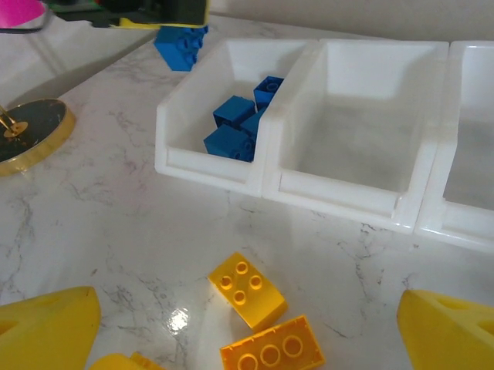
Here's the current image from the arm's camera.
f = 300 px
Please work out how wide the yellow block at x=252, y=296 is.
30 mm.
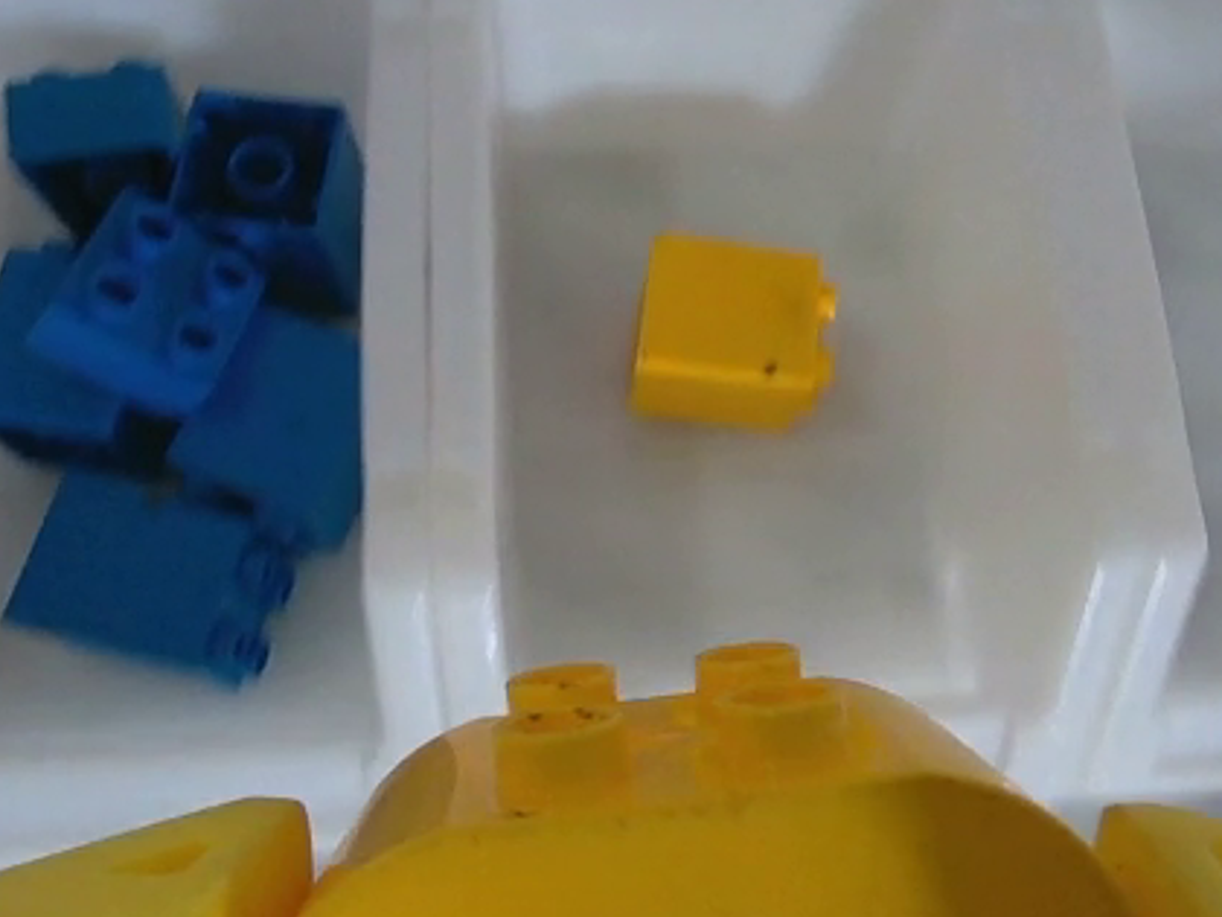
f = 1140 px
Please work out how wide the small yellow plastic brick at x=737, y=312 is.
40 mm.
